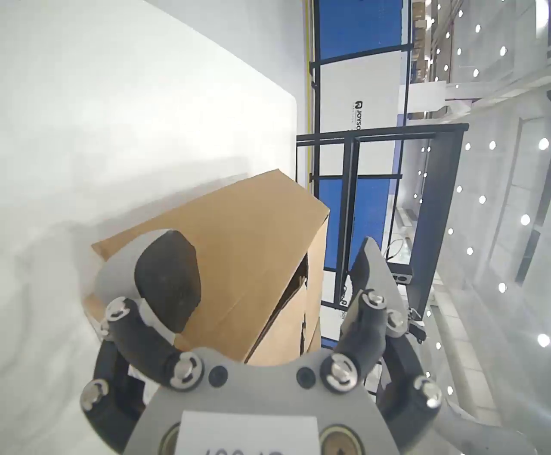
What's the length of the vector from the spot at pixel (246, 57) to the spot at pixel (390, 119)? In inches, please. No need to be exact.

74 inches.

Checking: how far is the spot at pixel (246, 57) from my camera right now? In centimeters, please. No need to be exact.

142 centimeters.

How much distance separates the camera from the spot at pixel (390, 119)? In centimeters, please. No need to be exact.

236 centimeters.

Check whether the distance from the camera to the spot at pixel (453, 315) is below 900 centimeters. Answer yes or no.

Yes.

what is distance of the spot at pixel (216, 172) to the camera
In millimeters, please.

316 millimeters.

